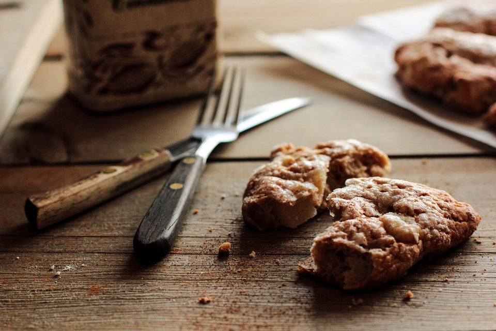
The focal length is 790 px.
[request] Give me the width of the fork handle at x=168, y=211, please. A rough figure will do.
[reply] I'd put it at 2 cm.
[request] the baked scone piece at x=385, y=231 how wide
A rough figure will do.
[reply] About 5 cm.
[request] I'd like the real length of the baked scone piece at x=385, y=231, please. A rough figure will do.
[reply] Looks like 9 cm.
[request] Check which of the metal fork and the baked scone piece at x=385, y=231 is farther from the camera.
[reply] I'd go with the metal fork.
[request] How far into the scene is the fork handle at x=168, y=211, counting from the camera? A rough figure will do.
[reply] The fork handle at x=168, y=211 sits about 44 cm away.
